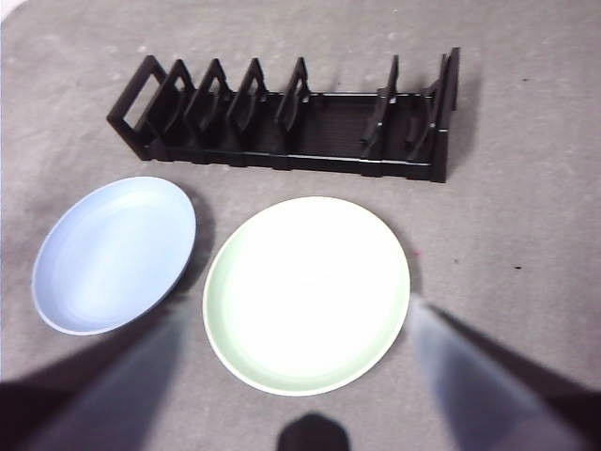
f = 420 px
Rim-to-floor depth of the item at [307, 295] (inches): 0.6 inches
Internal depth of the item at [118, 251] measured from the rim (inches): 0.9 inches
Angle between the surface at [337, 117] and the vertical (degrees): 88 deg
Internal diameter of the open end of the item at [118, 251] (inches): 7.3 inches
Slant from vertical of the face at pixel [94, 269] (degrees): 89 deg
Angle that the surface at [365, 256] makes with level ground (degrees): 1 deg
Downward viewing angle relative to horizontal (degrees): 56 deg
